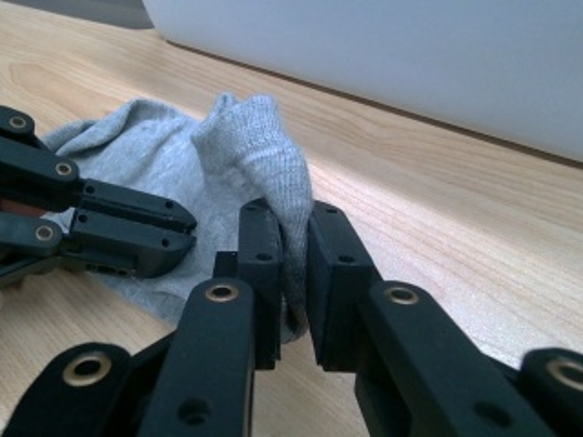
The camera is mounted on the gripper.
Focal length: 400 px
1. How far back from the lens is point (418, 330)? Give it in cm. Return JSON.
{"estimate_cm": 6.2}
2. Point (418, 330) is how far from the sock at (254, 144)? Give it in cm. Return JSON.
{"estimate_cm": 6.1}
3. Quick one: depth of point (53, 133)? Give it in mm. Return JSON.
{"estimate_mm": 200}
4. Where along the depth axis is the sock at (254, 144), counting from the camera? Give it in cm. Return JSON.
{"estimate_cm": 10.1}
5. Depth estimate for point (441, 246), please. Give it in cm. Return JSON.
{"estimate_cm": 14.7}
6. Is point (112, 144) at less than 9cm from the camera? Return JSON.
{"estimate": false}
